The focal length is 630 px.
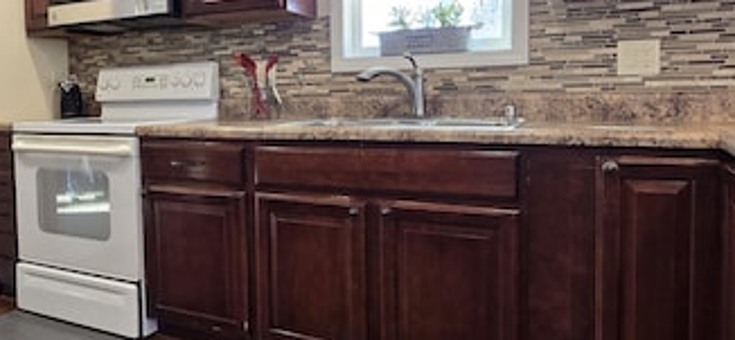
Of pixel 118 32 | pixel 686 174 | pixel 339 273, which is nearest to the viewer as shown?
pixel 686 174

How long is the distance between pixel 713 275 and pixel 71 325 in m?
2.20

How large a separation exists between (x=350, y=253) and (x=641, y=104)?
1074mm

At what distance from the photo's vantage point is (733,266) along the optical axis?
62.9 inches

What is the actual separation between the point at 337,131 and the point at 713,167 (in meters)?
0.94

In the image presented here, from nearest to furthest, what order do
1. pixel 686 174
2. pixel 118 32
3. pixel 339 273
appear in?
1. pixel 686 174
2. pixel 339 273
3. pixel 118 32

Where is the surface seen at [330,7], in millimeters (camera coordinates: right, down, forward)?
(-166, -679, 2622)

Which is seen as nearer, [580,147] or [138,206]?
[580,147]

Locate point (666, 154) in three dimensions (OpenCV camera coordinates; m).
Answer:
(0.70, -0.04, 1.70)

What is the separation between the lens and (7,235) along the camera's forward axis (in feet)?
8.74

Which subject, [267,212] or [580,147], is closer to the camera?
[580,147]

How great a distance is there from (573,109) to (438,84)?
1.54 feet

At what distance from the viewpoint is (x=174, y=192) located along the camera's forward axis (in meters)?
2.24

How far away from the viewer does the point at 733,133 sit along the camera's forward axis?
1.64 metres

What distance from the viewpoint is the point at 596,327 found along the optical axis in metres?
1.82

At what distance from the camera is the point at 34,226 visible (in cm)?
254

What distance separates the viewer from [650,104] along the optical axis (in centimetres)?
226

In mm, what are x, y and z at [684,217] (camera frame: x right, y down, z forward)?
(737, 108, 1713)

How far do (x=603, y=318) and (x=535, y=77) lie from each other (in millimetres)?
915

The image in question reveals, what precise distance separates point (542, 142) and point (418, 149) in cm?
33

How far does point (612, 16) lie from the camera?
2.28 m

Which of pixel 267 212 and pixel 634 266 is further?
pixel 267 212

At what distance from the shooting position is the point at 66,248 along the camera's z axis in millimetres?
2462
